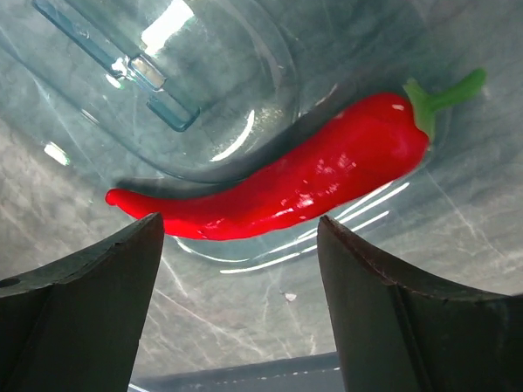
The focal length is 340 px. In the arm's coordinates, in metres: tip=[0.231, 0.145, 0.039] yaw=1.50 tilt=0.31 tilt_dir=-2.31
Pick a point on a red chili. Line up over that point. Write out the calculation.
Red chili: at (313, 169)
Going straight down, the gripper lands at: (242, 211)
Offset right in the picture: about 0.028 m
Offset up in the picture: about 0.025 m
Picture right, in the arm's axes = (cos(yaw), sin(yaw)) = (cos(1.50), sin(1.50)) = (0.071, 0.997)
Picture up, in the arm's axes = (-sin(yaw), cos(yaw)) = (-0.997, 0.071)
Move = offset right * picture right + offset up * picture up = 0.028 * (0.071, 0.997) + 0.025 * (-0.997, 0.071) = (-0.023, 0.030) m
New position = tip + move = (0.231, 0.145) + (-0.023, 0.030) = (0.208, 0.175) m
Distance to move = sqrt((-0.023)^2 + 0.030^2) = 0.038 m
Lined up before the move (within 0.02 m)? 0.038 >= 0.02, so no
